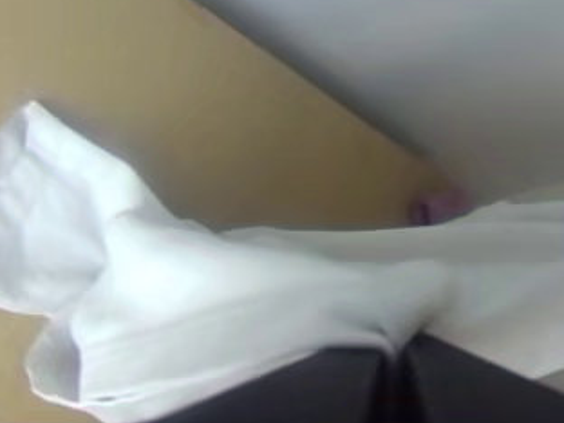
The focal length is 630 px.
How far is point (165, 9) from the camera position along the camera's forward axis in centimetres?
59.8

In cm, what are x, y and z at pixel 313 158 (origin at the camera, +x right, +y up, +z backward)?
(3.7, 6.3, -73.6)

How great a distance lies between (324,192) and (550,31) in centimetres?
39.2

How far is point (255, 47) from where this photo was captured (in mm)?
695

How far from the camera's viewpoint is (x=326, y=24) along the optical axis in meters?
0.813

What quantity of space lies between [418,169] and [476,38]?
0.222 meters

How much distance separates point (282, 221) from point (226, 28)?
0.220 m

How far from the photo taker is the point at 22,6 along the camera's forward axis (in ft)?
1.528

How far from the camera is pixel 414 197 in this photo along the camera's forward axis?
90.4 cm

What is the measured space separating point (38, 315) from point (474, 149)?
88.0 centimetres

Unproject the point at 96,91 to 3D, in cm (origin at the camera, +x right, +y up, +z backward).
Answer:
(-16.1, 10.0, -51.4)

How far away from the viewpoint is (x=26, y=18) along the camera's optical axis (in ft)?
1.534

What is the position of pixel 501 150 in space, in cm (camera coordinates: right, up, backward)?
(40.6, 11.2, -110.6)

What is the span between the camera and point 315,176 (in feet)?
2.386

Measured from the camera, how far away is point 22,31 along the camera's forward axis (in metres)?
0.464

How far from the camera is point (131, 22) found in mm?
558
